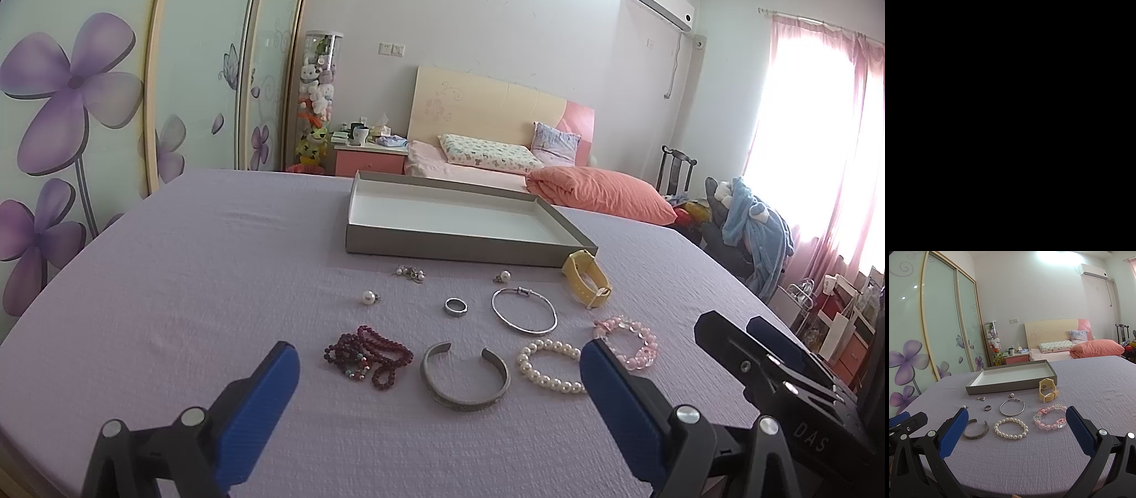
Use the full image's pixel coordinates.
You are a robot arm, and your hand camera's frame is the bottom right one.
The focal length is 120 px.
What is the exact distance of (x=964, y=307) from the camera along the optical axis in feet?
5.11

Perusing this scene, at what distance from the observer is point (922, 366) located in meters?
0.76

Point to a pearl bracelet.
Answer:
(1011, 428)

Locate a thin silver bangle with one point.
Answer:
(1011, 407)

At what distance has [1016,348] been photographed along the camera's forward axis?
2.32 metres

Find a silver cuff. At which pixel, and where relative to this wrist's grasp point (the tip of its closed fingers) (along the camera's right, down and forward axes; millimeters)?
[977, 429], offset (-92, 94, 119)

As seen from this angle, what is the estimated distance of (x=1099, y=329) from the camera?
2063 mm

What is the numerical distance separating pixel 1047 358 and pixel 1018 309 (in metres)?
1.25

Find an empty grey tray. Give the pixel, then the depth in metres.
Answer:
(1002,388), 0.390 metres

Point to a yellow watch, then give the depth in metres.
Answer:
[1046, 390], 0.358 metres

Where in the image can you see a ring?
(987, 408)

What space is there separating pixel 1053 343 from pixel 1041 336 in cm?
29.2

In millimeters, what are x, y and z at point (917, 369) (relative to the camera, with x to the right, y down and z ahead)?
(-751, -35, 698)

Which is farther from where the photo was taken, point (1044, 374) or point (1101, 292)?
point (1101, 292)

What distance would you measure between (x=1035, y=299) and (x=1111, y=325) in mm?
2081

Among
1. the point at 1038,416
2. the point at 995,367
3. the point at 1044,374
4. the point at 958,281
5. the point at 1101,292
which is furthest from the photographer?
the point at 1101,292

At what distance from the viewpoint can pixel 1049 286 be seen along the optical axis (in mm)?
1877

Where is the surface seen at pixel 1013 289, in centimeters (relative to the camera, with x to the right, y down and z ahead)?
(0.7, -176.3, 198.9)

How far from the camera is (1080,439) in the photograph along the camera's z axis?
0.228ft

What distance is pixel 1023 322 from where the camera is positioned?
7.330 feet

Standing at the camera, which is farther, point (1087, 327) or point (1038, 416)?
point (1087, 327)

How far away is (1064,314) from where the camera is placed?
6.809 ft

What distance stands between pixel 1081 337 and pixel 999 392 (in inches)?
91.09
